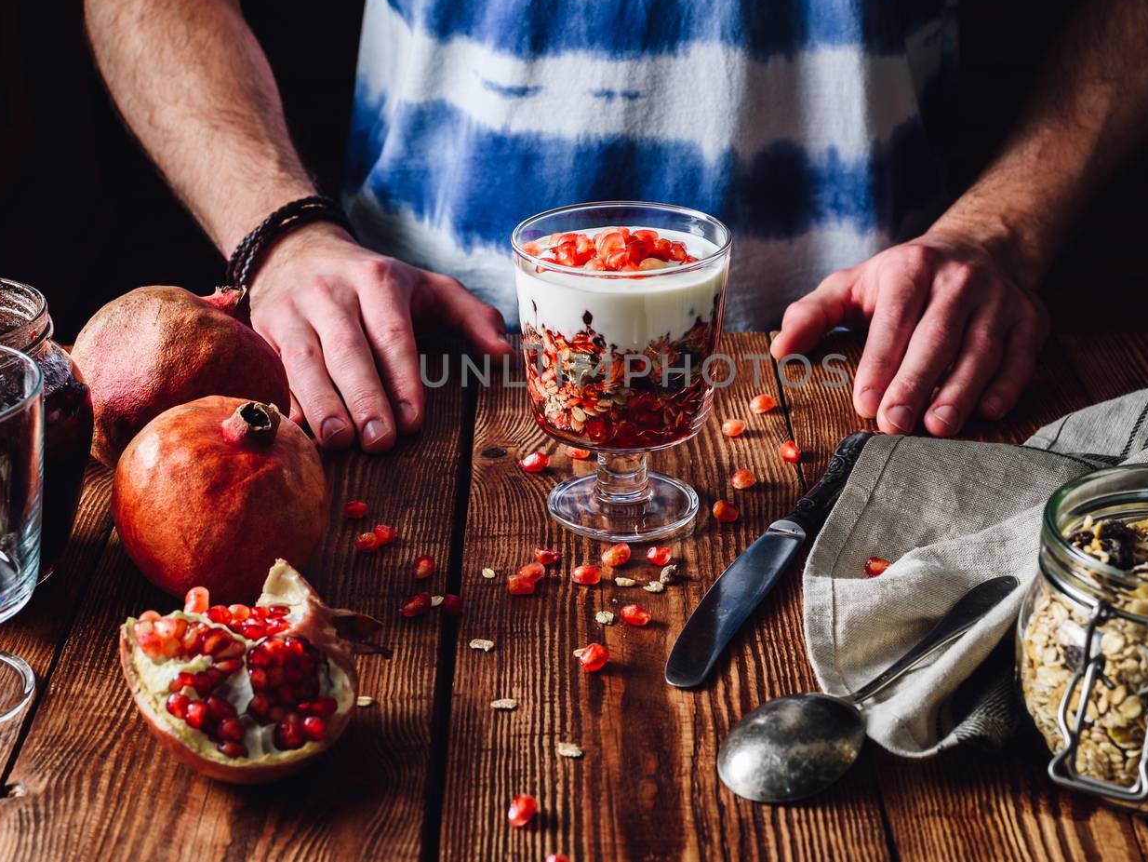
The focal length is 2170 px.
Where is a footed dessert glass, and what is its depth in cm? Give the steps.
Position in the image: (622, 353)
Edge pixels: (620, 201), (622, 541)
Apparent span = sqrt((622 - 620)^2 + (541 - 201)^2) = 340 px
Actual span: about 13.1 cm
Depth = focal length * actual span / apparent span = 2170 * 13.1 / 340 = 83.6 cm
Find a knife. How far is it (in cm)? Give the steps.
Position in the image: (756, 572)
Edge pixels: (670, 682), (869, 432)
Apparent span = sqrt((869 - 670)^2 + (682 - 432)^2) = 320 px
Actual span: about 11.6 cm
Depth = focal length * actual span / apparent span = 2170 * 11.6 / 320 = 78.7 cm
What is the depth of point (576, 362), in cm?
83.2
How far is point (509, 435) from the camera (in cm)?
92.6
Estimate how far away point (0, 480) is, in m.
0.713
